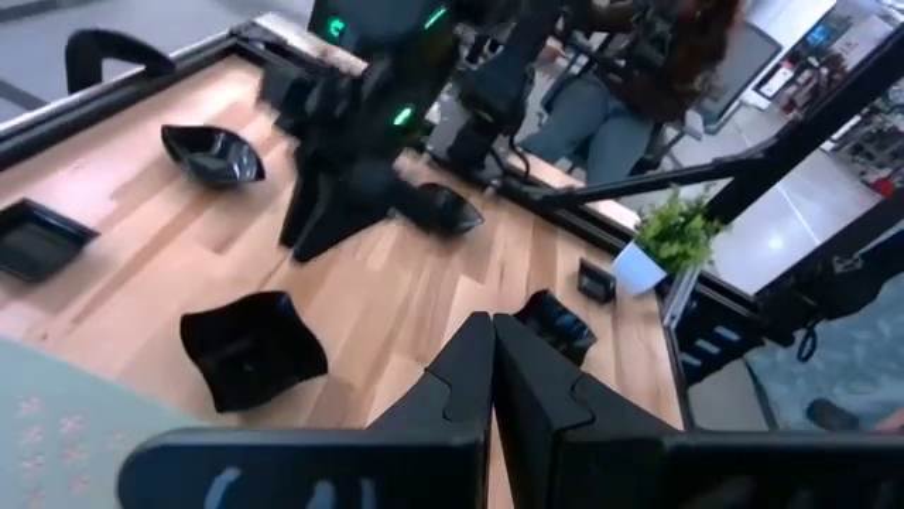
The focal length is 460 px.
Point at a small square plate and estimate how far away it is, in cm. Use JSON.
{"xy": [45, 239], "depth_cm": 35.2}
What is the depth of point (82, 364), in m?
0.314
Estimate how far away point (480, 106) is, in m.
0.631
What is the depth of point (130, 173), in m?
0.436
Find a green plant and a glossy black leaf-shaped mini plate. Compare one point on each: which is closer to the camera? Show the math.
Green plant: at (675, 228), depth ≈ 60.6 cm
Glossy black leaf-shaped mini plate: at (212, 153), depth ≈ 48.0 cm
Comparison: 48.0 < 60.6
Closer: glossy black leaf-shaped mini plate
